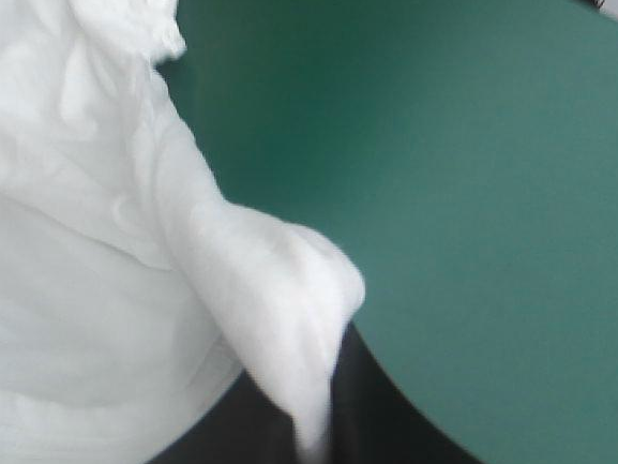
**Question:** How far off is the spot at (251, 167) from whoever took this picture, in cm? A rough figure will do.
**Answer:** 42 cm.

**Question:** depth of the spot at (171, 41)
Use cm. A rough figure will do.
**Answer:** 44 cm.

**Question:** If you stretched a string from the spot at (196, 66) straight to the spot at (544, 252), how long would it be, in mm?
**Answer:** 317 mm.

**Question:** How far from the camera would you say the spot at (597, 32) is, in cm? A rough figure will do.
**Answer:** 45 cm.

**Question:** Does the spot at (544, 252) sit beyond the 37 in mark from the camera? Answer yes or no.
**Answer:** No.

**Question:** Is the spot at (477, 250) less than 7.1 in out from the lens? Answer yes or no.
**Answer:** No.

